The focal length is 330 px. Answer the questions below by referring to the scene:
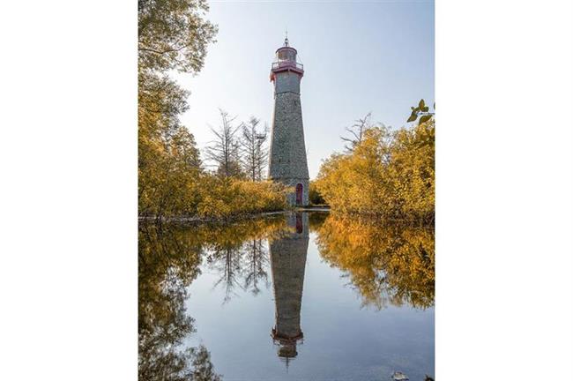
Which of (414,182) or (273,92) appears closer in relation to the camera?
(414,182)

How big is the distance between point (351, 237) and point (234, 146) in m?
10.6

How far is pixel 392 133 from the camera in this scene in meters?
9.45

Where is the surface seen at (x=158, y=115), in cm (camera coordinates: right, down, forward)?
(-224, -132, 568)

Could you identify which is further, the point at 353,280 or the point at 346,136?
the point at 346,136

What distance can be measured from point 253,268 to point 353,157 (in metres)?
7.80

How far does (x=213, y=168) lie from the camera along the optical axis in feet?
41.6

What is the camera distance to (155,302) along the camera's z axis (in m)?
2.63

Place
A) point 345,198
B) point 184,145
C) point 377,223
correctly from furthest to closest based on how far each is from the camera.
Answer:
point 345,198, point 377,223, point 184,145

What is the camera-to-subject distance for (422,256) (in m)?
4.57

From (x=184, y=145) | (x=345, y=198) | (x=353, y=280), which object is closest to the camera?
(x=353, y=280)

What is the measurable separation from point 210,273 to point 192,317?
135 centimetres

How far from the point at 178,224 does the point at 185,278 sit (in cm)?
603

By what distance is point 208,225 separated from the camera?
912 cm

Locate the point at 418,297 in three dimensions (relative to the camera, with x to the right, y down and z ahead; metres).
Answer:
(1.13, 0.92, 2.79)

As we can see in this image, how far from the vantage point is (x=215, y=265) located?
13.6ft

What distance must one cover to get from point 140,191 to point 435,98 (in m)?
7.08

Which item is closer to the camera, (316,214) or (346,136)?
(316,214)

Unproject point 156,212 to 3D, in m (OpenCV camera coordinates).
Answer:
(-3.53, 0.61, 8.83)

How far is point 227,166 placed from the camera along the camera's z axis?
15078mm

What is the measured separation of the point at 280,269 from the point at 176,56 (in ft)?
13.7

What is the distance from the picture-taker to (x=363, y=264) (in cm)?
407

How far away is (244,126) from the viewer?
1805cm
